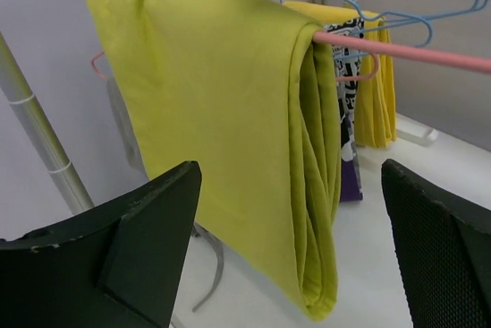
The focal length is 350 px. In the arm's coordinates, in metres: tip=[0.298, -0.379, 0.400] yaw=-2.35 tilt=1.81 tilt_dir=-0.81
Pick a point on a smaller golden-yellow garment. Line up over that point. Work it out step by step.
Smaller golden-yellow garment: pixel (375, 88)
Where the gripper would land: below the image
Gap right in the image: about 0.110 m
Gap up in the image: about 0.365 m
Image right, in the arm's axes = (cos(yaw), sin(yaw)) = (cos(-2.35), sin(-2.35)) = (-0.703, -0.711)
Image up, in the arm's axes = (-sin(yaw), cos(yaw)) = (0.711, -0.703)
Move = gap right * image right + gap up * image up = 0.110 * (-0.703, -0.711) + 0.365 * (0.711, -0.703) = (0.182, -0.335) m
New position = tip + move = (0.298, -0.379) + (0.182, -0.335) = (0.480, -0.714) m
Distance to move = sqrt(0.182^2 + (-0.335)^2) = 0.381 m
Lined up before moving (within 0.02 m)? 0.381 >= 0.02, so no
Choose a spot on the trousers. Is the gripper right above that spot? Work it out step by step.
Trousers: pixel (245, 106)
Where the gripper would land: below the image
Gap right in the image: about -0.026 m
Gap up in the image: about 0.067 m
Image right, in the arm's axes = (cos(yaw), sin(yaw)) = (cos(-2.35), sin(-2.35)) = (-0.703, -0.711)
Image up, in the arm's axes = (-sin(yaw), cos(yaw)) = (0.711, -0.703)
Move = gap right * image right + gap up * image up = -0.026 * (-0.703, -0.711) + 0.067 * (0.711, -0.703) = (0.066, -0.029) m
New position = tip + move = (0.298, -0.379) + (0.066, -0.029) = (0.364, -0.408) m
Distance to move = sqrt(0.066^2 + (-0.029)^2) = 0.072 m
Lined up (within 0.02 m)? 0.072 >= 0.02, so no
